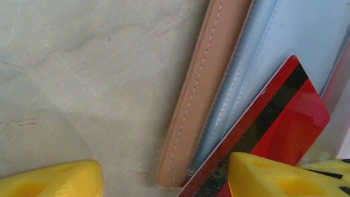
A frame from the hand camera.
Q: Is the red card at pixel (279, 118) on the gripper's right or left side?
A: right
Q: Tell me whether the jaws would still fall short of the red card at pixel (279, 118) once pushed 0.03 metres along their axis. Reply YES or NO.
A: NO
